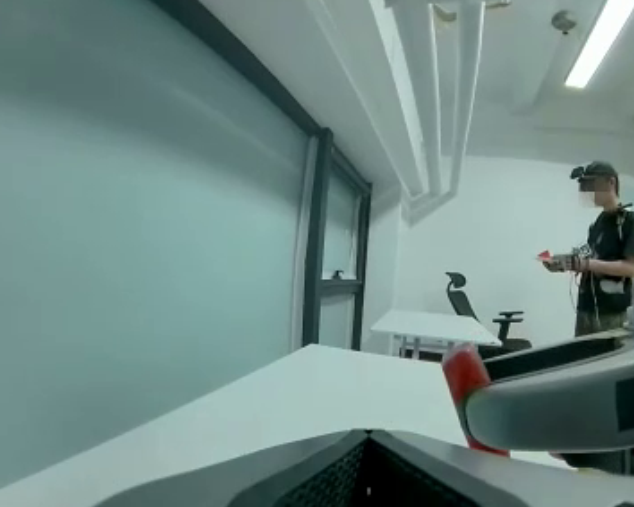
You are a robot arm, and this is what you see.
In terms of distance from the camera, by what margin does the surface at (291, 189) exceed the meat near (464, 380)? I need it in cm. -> 128.0 cm
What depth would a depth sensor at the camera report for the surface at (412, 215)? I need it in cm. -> 308.8 cm
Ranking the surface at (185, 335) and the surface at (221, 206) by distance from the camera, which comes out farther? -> The surface at (221, 206)
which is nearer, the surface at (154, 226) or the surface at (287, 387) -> The surface at (287, 387)
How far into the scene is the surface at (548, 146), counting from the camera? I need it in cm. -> 249.1 cm
